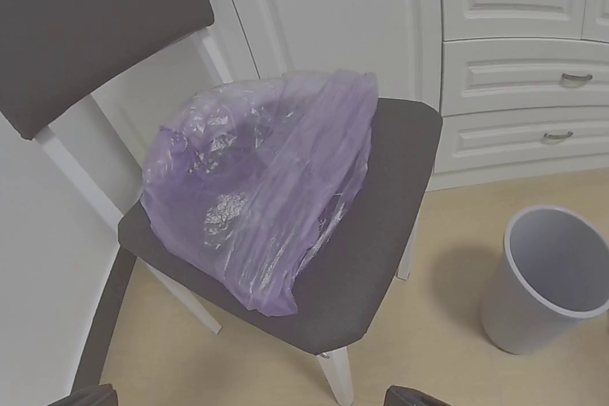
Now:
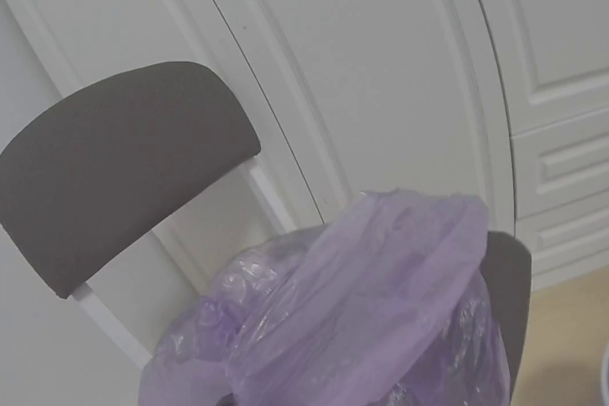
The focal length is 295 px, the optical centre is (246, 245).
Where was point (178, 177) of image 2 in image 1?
[138, 34]
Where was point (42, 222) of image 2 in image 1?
[11, 65]
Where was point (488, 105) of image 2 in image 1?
[426, 11]
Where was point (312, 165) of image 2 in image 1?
[260, 42]
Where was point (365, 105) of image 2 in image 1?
out of view
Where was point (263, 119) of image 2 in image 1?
out of view
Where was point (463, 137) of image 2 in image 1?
[400, 34]
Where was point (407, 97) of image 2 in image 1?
out of view
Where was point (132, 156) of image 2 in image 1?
[97, 11]
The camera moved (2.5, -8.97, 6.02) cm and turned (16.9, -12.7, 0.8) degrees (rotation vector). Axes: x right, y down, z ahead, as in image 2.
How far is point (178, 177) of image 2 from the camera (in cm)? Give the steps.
Same point in image 1: (138, 34)
Lens distortion: too large to triangulate
Depth by eye ≈ 39.5 cm
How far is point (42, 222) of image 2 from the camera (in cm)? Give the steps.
Same point in image 1: (11, 65)
Lens distortion: too large to triangulate
Depth by eye ≈ 29.6 cm
